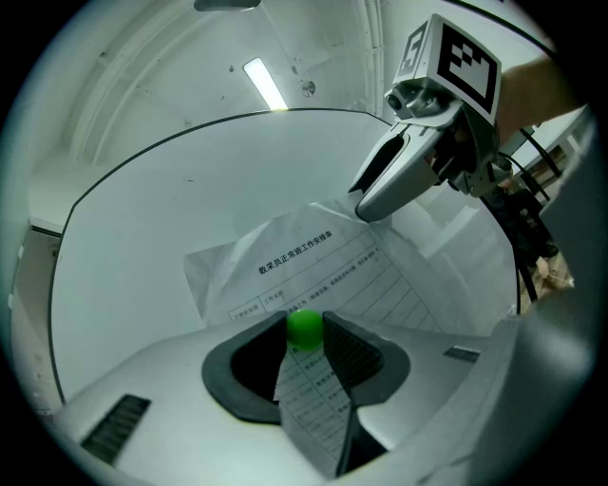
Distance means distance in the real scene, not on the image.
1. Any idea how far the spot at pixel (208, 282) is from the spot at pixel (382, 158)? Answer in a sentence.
The straight-line distance between the spot at pixel (208, 282) and the spot at pixel (382, 158) is 208 millimetres.
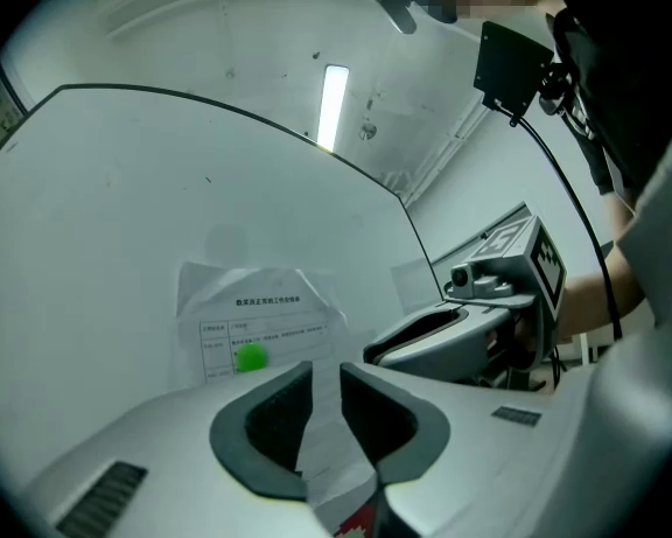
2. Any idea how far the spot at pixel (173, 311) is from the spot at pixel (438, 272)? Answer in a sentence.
The straight-line distance between the spot at pixel (173, 311) and the spot at pixel (438, 272) is 3662 millimetres.
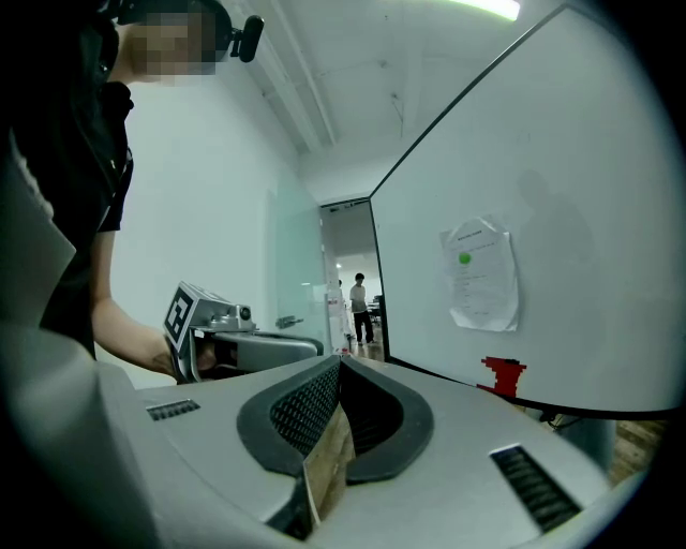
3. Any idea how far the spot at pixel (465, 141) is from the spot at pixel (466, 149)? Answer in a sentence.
The straight-line distance between the spot at pixel (465, 141) and the spot at pixel (466, 149) is 30 millimetres.
